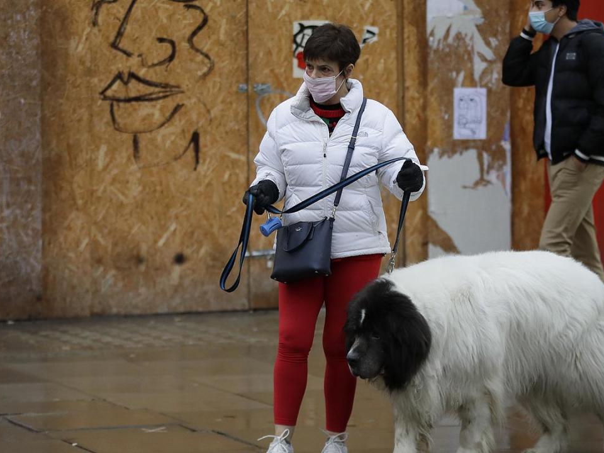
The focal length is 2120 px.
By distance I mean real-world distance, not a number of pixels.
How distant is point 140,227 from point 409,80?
275 centimetres

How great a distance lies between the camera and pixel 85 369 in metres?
13.7

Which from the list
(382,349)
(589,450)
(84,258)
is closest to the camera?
(382,349)

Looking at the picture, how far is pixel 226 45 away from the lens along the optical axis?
17.3 m

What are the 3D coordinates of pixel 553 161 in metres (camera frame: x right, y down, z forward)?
(1.55, -0.40, 13.09)

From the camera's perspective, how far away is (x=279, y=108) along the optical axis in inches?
385

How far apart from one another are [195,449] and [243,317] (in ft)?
24.2

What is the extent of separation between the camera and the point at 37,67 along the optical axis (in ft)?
54.0

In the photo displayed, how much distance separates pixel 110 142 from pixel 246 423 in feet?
20.5

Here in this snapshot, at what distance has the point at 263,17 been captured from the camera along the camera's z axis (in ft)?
57.1

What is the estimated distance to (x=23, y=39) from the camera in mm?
16336

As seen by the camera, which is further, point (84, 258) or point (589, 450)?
point (84, 258)

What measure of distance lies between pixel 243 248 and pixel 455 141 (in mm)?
8725

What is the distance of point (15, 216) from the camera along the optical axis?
54.3ft

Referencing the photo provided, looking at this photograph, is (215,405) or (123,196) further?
(123,196)

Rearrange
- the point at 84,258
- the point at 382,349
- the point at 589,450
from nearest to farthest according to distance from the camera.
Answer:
the point at 382,349
the point at 589,450
the point at 84,258

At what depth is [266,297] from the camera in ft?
58.6

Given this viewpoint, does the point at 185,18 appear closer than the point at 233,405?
No

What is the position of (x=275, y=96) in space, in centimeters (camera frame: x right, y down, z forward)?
(-22, -108, 1754)

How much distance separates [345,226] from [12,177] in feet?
24.2

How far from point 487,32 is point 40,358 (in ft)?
19.1

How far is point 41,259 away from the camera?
54.9 feet

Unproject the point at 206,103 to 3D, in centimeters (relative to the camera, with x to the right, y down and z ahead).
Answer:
(-78, -101, 1735)
